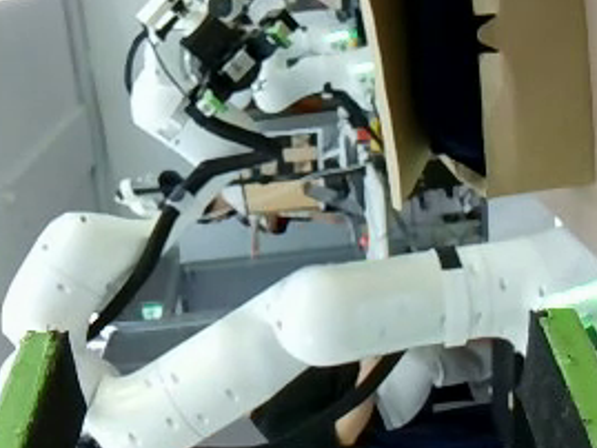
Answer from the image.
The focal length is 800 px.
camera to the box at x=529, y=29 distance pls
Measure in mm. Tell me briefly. 540 mm, roughly.
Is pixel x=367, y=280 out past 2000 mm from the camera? No.
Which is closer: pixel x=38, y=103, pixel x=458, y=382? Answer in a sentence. I'd say pixel x=458, y=382.
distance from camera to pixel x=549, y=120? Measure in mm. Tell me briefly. 561 mm from the camera.
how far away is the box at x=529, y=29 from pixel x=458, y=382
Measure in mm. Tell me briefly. Straight line: 2752 mm.
